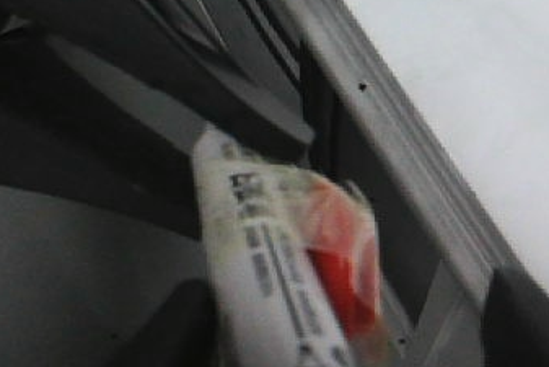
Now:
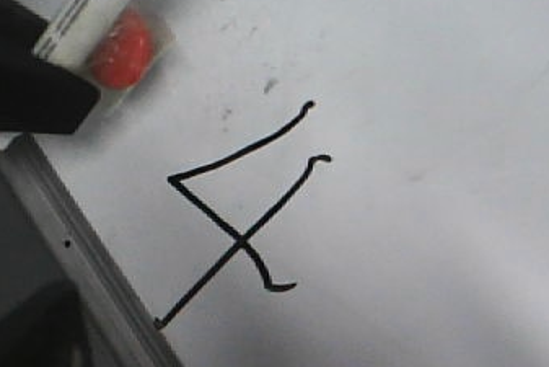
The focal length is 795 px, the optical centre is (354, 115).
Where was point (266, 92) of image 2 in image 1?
out of view
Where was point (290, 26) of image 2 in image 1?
out of view
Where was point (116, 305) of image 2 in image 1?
[418, 157]
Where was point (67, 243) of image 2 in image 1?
[360, 90]
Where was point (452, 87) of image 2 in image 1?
out of view
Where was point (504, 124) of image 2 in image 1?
out of view
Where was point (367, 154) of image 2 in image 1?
out of view
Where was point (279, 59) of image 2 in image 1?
out of view
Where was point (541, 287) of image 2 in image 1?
out of view
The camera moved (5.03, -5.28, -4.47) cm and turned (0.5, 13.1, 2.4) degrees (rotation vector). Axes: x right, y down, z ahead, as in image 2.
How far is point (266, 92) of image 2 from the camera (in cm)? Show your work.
Same point in image 1: out of view, so can't triangulate
Estimated depth ≈ 27.0 cm
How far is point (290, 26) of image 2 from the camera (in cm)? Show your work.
Same point in image 1: out of view, so can't triangulate
Estimated depth ≈ 26.7 cm
